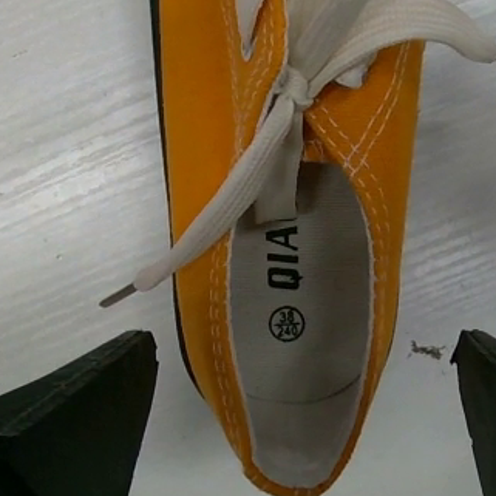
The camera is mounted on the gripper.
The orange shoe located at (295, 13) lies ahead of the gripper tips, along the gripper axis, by 3.3 centimeters.
